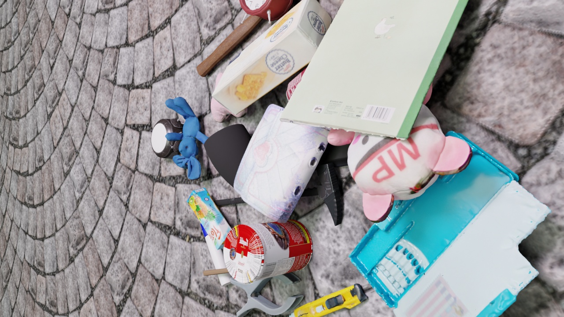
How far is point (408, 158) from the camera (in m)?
0.457
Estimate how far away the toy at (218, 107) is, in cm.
77.3
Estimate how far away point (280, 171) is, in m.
0.596
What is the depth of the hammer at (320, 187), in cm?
71.7
